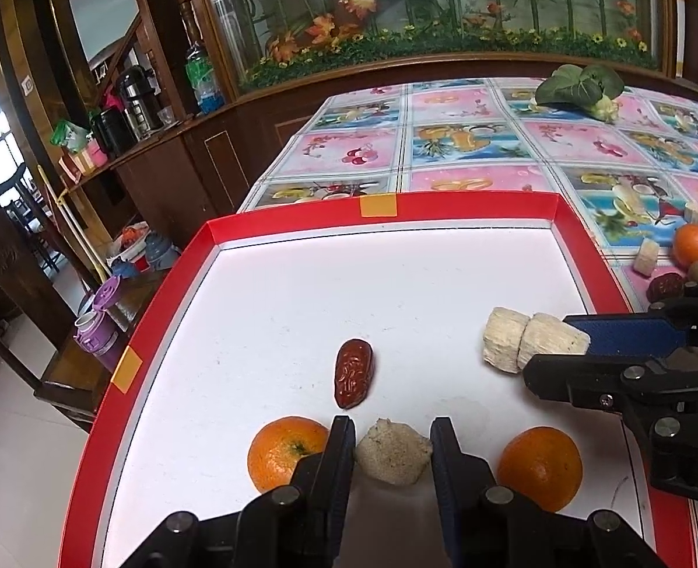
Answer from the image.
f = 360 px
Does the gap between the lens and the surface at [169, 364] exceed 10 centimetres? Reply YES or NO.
YES
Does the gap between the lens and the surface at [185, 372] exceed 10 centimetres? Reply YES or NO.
YES
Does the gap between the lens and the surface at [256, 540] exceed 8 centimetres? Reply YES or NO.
NO
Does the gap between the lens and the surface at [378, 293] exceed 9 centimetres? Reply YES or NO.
YES
